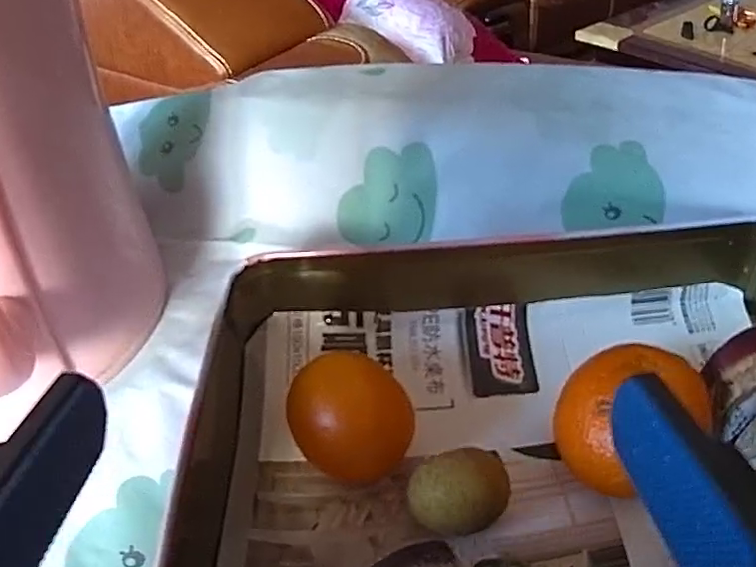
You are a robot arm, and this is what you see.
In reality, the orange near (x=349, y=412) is 0.04 meters wide.
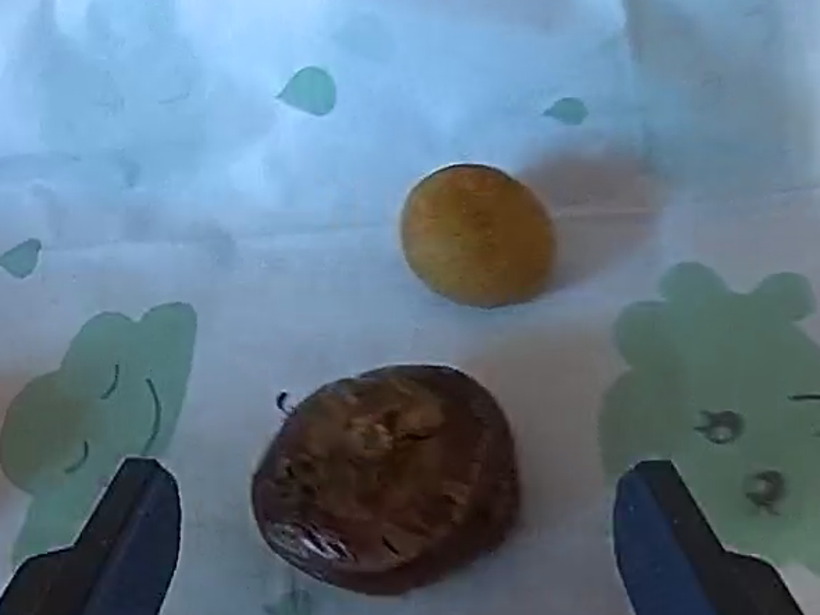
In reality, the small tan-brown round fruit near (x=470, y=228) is 0.03 meters wide.
